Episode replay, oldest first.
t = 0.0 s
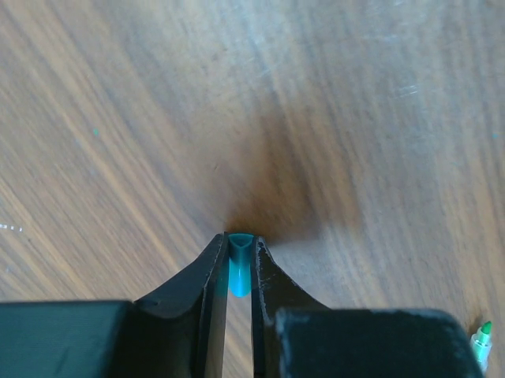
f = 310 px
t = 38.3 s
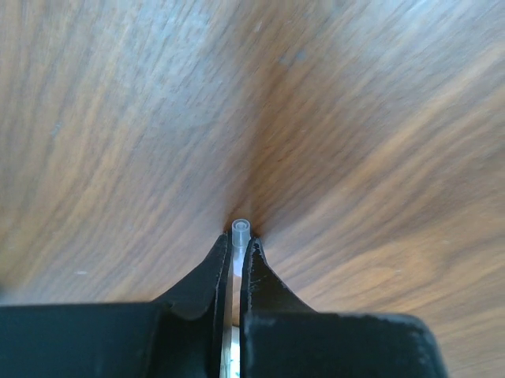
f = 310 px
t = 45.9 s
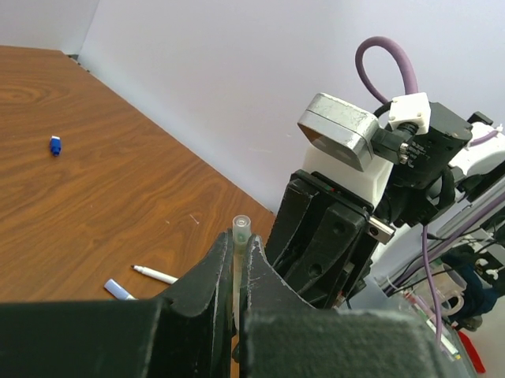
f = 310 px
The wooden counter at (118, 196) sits 494mm from the camera.
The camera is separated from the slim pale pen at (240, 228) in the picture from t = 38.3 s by 140mm.
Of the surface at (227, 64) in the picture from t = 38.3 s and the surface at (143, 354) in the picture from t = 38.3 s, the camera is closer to the surface at (143, 354) in the picture from t = 38.3 s.
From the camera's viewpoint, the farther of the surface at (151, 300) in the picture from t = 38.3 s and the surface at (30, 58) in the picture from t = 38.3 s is the surface at (151, 300) in the picture from t = 38.3 s.
